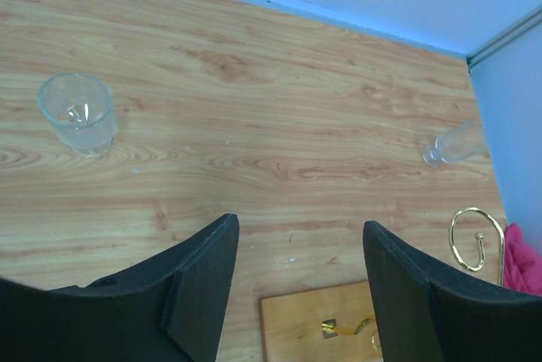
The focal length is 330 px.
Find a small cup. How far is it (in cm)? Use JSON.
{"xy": [74, 97], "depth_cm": 38.5}
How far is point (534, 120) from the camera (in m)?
0.800
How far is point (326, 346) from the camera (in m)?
0.507
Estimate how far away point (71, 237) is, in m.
0.410
